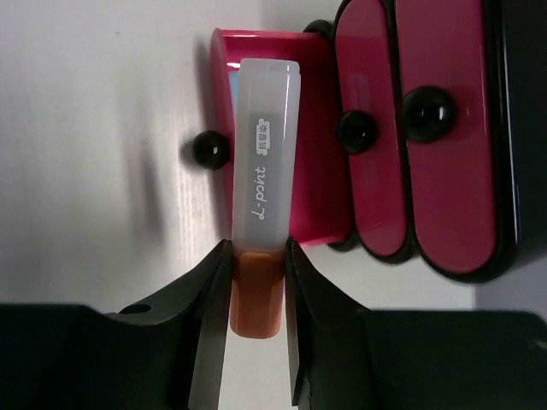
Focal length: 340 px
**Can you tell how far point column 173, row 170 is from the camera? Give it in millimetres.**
It's about 266 millimetres away.

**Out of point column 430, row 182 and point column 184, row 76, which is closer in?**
I'd say point column 430, row 182.

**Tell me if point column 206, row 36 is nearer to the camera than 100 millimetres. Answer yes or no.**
No.

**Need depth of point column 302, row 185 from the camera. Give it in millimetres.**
It's 306 millimetres away.

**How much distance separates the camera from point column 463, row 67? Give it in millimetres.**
Its depth is about 160 millimetres.

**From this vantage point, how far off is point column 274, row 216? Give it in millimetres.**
Estimated at 133 millimetres.

